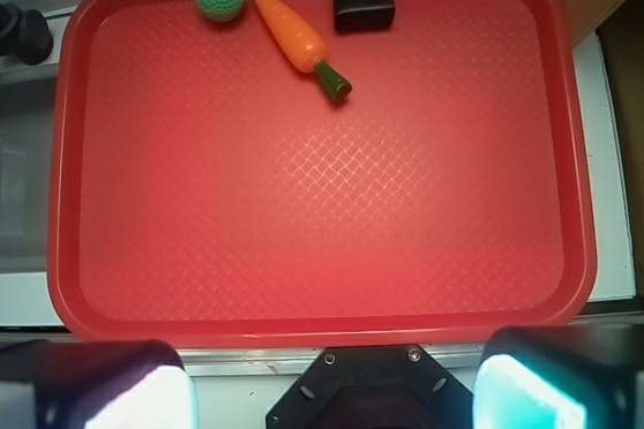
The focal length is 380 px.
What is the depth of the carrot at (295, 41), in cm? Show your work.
Actual size ≈ 2.8 cm
Edge pixels: (284, 51), (311, 29)
Size in pixels = sqrt((311 - 284)^2 + (51 - 29)^2) = 35 px
Depth = focal length * actual size / size in pixels = 380 * 2.8 / 35 = 30.4 cm
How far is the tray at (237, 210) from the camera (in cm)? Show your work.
Actual size ≈ 42.1 cm
Edge pixels: (53, 164), (582, 144)
Size in pixels = sqrt((582 - 53)^2 + (164 - 144)^2) = 529 px
Depth = focal length * actual size / size in pixels = 380 * 42.1 / 529 = 30.2 cm
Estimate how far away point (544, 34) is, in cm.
30.6
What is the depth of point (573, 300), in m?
0.277
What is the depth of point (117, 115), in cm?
31.3
